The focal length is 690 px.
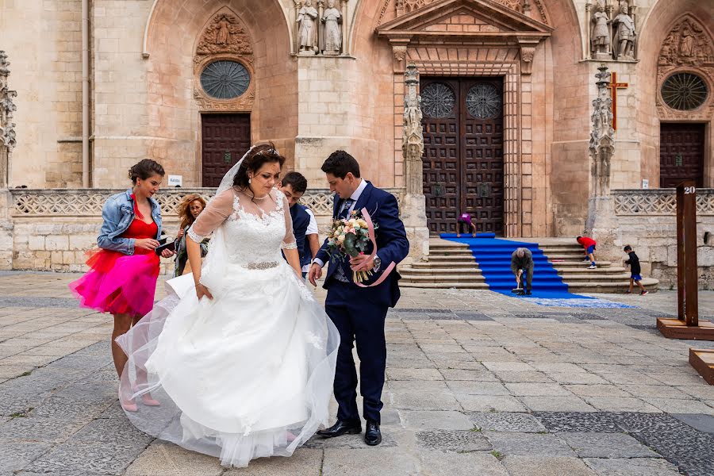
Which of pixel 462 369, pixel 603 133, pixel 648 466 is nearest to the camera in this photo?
pixel 648 466

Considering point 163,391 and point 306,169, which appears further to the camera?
point 306,169

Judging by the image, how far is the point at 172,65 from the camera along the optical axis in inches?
868

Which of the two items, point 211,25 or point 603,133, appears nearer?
point 603,133

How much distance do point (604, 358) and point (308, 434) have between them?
4.49m

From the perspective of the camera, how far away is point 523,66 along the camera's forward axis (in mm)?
22562

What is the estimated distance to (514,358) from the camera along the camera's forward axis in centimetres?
752

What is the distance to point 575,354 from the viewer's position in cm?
782

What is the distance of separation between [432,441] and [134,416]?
1996 mm

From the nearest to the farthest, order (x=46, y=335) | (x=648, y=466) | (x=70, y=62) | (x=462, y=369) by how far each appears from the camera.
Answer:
(x=648, y=466) → (x=462, y=369) → (x=46, y=335) → (x=70, y=62)

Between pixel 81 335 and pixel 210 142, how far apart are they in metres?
15.3

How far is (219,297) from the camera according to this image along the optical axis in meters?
4.37

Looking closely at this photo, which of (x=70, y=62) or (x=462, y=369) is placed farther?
(x=70, y=62)

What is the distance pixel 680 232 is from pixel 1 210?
51.7 feet

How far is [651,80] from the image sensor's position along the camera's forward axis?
897 inches

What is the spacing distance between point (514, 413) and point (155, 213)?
3.32 metres

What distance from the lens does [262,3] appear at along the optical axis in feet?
71.6

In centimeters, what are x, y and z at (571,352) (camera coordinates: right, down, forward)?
(247, 132, 792)

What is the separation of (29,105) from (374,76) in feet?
36.4

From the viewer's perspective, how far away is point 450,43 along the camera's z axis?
876 inches

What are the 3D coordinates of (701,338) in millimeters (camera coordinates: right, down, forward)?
(4623, 1346, 9211)

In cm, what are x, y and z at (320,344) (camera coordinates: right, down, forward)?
(-24, 70, 448)

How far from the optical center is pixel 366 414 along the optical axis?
4.61 m
